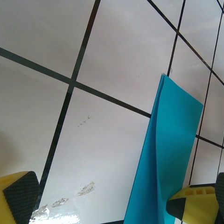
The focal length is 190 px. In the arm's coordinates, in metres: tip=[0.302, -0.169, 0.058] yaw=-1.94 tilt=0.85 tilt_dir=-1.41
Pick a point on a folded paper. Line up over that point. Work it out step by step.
Folded paper: pixel (172, 140)
Going straight down, the gripper lands at: (76, 158)
Gap right in the picture: about 0.119 m
Gap up in the picture: about -0.005 m, ignoring height (the point only appears above the landing spot because of the viewpoint)
Picture right, in the arm's axes = (cos(yaw), sin(yaw)) = (cos(-1.94), sin(-1.94)) = (-0.361, -0.933)
Picture up, in the arm's axes = (-sin(yaw), cos(yaw)) = (0.933, -0.361)
Move = gap right * picture right + gap up * picture up = 0.119 * (-0.361, -0.933) + (-0.005) * (0.933, -0.361) = (-0.048, -0.109) m
Goal = tip + move = (0.302, -0.169) + (-0.048, -0.109) = (0.254, -0.278) m
Distance to move = sqrt((-0.048)^2 + (-0.109)^2) = 0.119 m
Lined up to begin with (within 0.02 m)? 0.119 >= 0.02, so no
